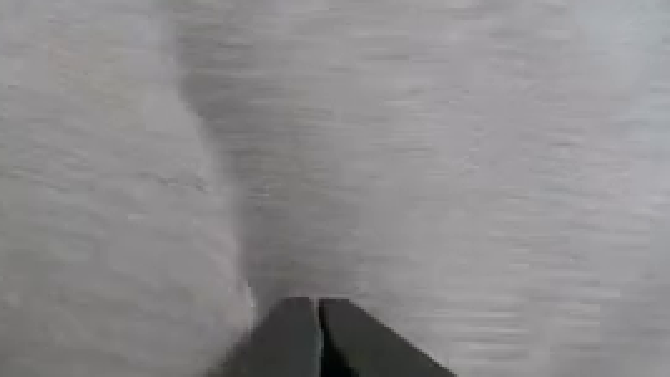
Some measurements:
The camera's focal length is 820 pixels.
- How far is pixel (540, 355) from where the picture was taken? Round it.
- That's 12 cm.
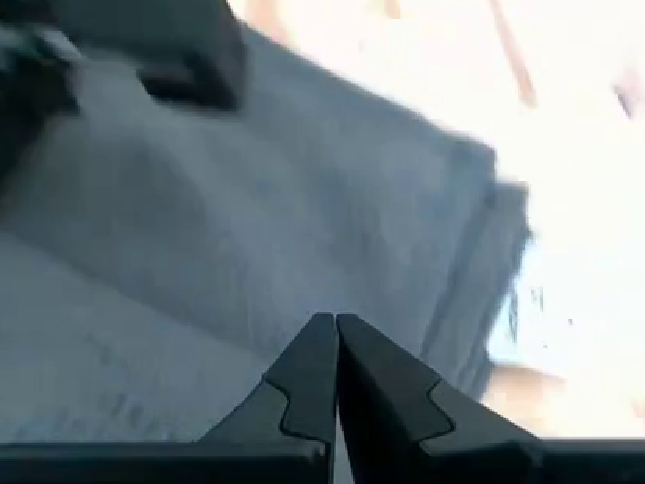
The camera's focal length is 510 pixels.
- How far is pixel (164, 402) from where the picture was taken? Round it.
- That's 15 cm.
